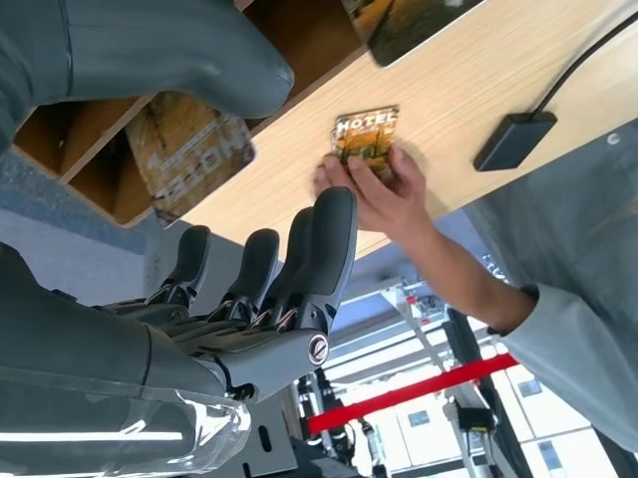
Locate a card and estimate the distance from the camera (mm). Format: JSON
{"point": [192, 149], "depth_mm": 161}

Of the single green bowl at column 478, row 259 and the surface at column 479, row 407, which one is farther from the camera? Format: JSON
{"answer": null}

